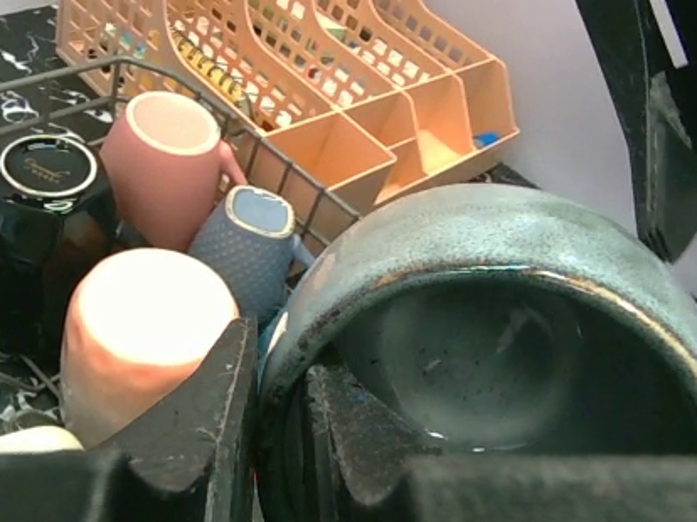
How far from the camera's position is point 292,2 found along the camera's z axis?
597 mm

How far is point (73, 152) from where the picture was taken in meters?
0.329

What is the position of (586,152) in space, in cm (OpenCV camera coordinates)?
(24.3, -11.1, 69.9)

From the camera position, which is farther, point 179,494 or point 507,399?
point 507,399

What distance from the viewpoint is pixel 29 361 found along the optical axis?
1.198ft

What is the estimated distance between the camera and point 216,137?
0.396 meters

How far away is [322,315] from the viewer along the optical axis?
0.361 ft

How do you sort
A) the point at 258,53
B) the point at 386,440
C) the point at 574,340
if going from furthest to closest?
the point at 258,53
the point at 574,340
the point at 386,440

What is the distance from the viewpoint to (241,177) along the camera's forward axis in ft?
1.382

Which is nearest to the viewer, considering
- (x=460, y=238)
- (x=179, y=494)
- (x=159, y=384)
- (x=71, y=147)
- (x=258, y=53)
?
(x=179, y=494)

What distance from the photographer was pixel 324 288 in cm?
11.5

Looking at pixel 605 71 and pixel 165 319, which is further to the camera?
pixel 165 319

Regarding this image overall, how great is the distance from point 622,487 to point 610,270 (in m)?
0.077

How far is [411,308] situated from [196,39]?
504 millimetres

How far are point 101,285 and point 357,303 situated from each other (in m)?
0.228

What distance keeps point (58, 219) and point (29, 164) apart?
0.114 feet

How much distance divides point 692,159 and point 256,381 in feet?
0.651

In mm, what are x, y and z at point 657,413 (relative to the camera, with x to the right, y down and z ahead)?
(60, 30, 133)

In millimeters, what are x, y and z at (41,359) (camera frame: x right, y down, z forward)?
(-177, 57, 365)

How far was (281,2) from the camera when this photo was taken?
610 mm

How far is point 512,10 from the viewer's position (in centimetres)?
68.2

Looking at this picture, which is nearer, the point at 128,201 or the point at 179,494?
the point at 179,494

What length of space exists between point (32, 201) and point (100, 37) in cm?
29.4
